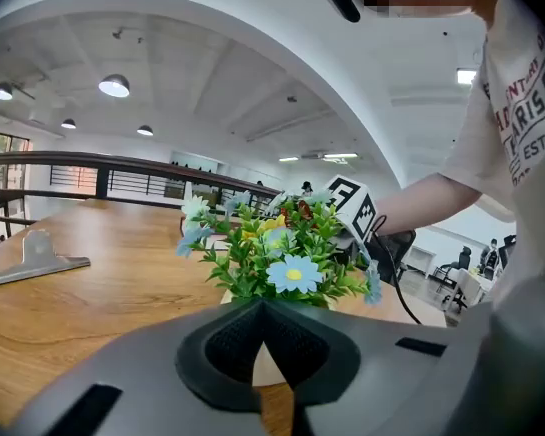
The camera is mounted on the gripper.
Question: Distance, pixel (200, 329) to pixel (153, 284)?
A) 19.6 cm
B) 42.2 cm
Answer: A) 19.6 cm

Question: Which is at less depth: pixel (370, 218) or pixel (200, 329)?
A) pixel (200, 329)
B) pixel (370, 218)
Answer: A) pixel (200, 329)

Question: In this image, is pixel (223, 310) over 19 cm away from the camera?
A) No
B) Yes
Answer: A) No

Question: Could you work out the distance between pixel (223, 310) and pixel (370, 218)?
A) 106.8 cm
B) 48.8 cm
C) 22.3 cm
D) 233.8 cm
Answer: C) 22.3 cm

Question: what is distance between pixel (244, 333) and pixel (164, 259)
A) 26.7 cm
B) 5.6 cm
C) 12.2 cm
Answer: A) 26.7 cm

